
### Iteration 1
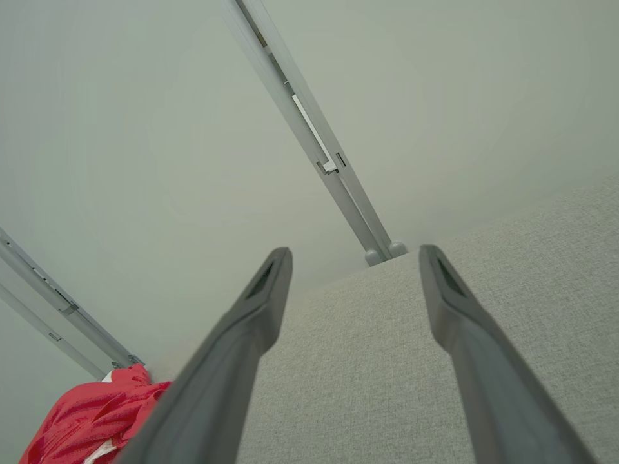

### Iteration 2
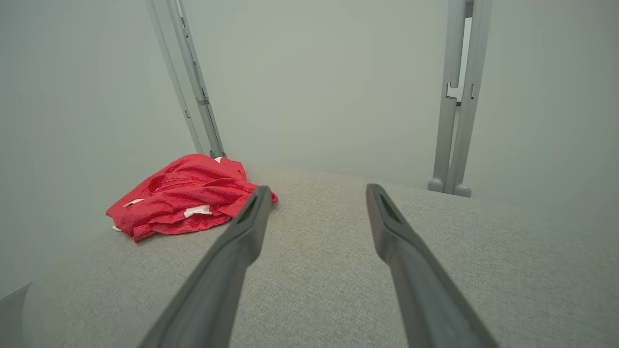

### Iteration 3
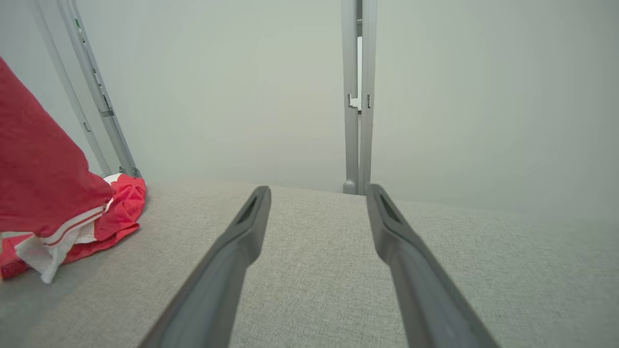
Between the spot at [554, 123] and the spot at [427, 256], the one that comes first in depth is the spot at [427, 256].
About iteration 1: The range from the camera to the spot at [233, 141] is 31 inches.
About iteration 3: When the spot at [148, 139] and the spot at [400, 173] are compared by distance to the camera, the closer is the spot at [400, 173].
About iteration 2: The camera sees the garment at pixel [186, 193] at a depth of 16 inches.
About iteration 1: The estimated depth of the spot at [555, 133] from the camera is 23 inches.
